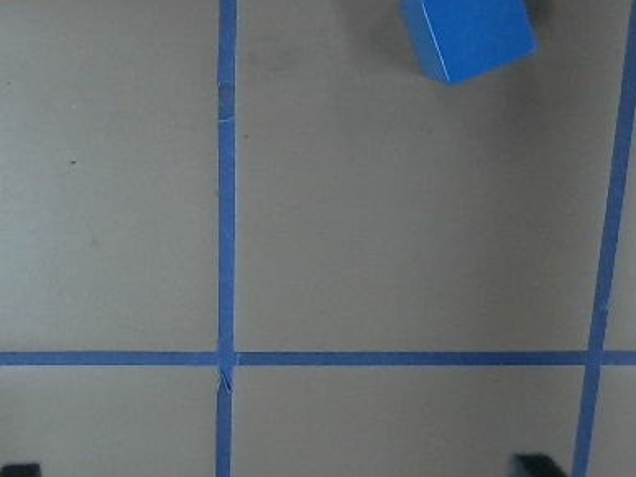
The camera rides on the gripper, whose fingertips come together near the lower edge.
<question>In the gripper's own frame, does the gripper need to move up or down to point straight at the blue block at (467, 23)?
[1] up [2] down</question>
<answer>1</answer>
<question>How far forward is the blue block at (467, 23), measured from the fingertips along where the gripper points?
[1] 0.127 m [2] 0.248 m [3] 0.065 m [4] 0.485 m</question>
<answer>2</answer>
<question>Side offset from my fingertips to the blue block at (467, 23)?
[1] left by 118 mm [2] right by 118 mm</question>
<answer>2</answer>
